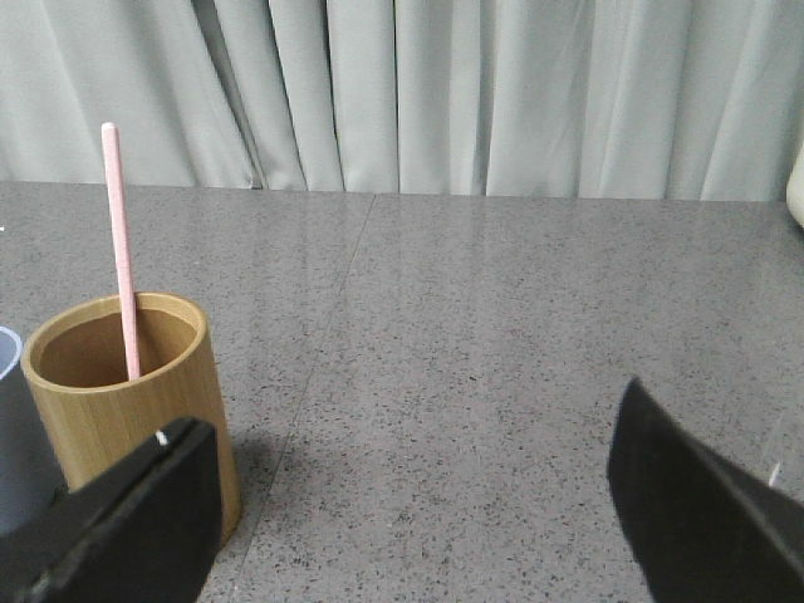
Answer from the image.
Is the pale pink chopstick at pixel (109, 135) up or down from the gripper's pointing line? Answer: up
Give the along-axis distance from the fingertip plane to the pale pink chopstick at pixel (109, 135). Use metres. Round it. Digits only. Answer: 0.23
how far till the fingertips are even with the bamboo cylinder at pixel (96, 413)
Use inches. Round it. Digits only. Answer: 5
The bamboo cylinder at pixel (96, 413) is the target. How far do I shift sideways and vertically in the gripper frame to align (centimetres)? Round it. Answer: left 13; down 7
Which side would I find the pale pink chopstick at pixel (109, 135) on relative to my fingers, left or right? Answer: left
